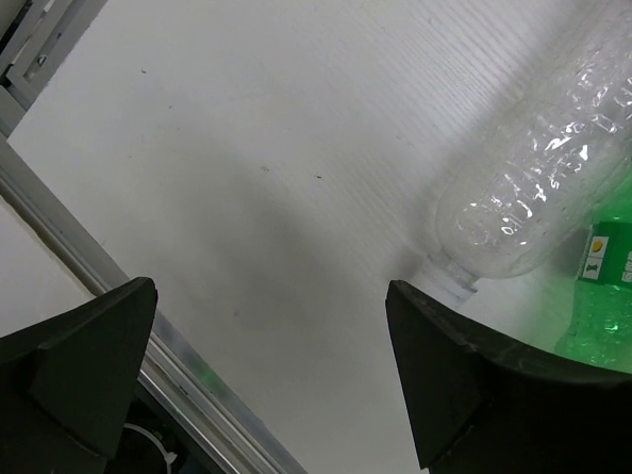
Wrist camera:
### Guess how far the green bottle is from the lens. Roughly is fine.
about 8 inches

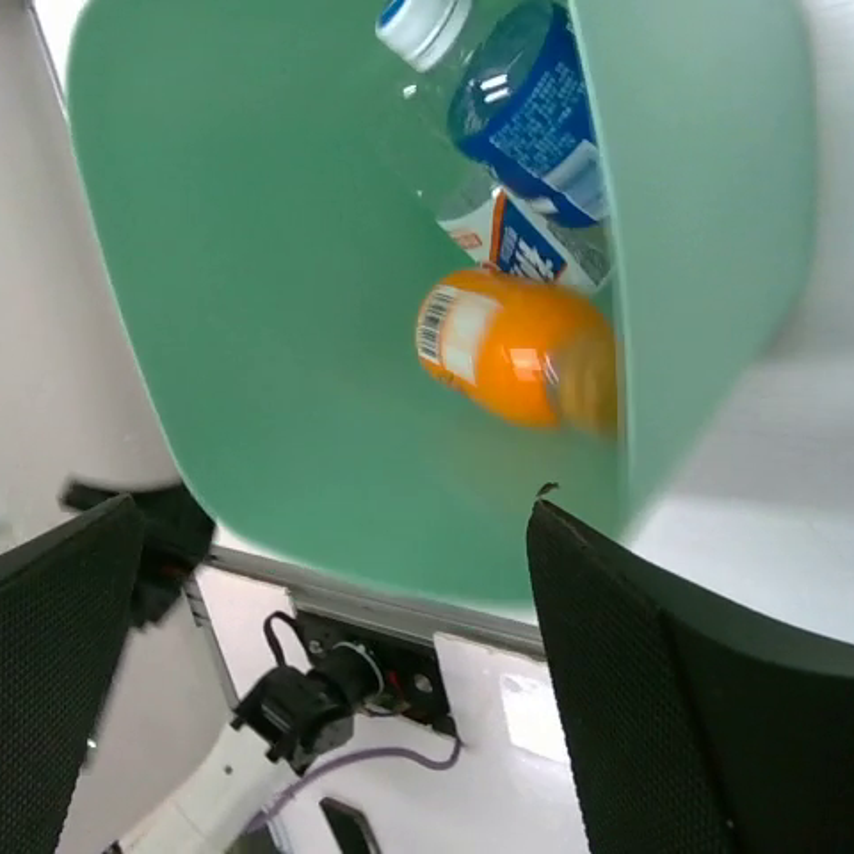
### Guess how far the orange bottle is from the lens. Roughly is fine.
about 12 inches

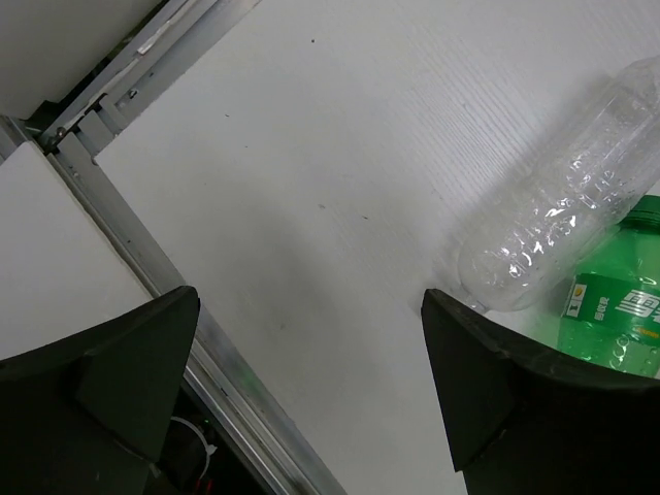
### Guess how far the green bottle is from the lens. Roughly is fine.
about 10 inches

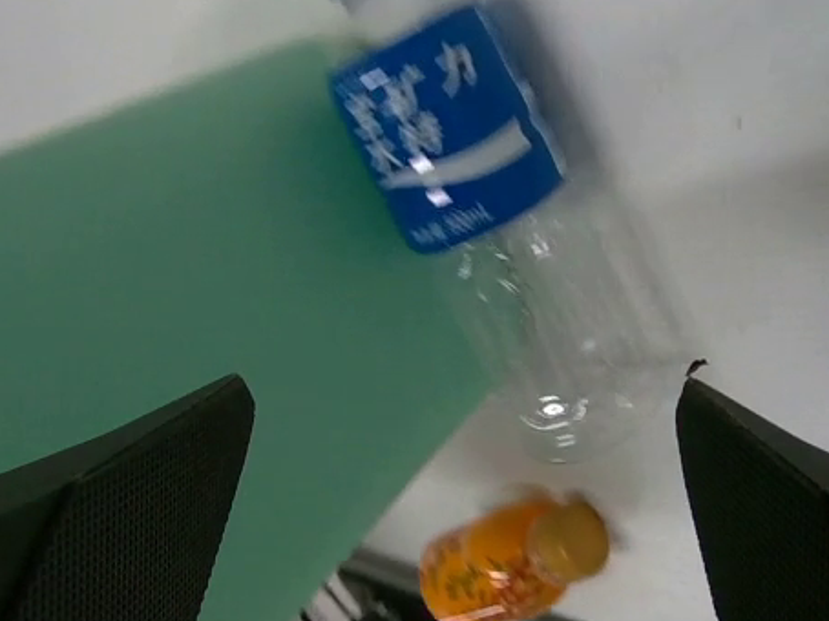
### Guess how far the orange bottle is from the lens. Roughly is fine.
about 16 inches

